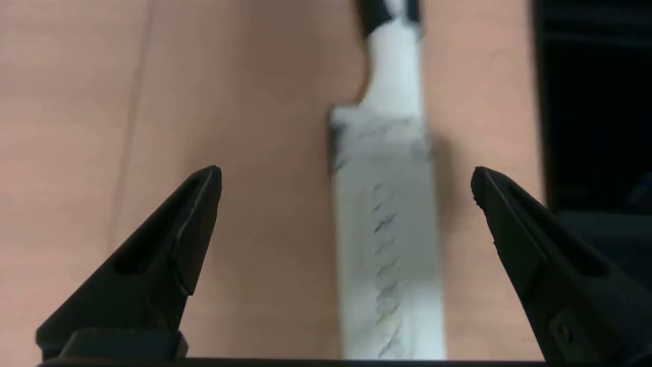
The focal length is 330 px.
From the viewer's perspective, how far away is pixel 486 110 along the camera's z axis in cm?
18.1

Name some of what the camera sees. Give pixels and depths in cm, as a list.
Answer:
- marbled blade (387, 254): 15.1 cm

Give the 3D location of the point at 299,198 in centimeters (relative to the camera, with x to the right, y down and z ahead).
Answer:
(-1.3, 0.7, 16.5)

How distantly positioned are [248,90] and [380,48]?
0.236 feet

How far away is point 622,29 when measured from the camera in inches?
7.71

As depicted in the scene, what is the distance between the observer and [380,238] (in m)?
0.153

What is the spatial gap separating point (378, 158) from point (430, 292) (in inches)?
2.55

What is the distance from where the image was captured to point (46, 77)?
17.2cm

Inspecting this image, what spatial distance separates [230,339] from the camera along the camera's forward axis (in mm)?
150

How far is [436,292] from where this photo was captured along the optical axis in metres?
0.149

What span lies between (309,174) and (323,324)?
0.234 feet

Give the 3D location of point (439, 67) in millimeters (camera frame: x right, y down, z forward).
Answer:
(64, -65, 185)

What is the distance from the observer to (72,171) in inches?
6.41

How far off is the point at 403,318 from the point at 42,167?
18.6 cm

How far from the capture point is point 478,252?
0.164 m
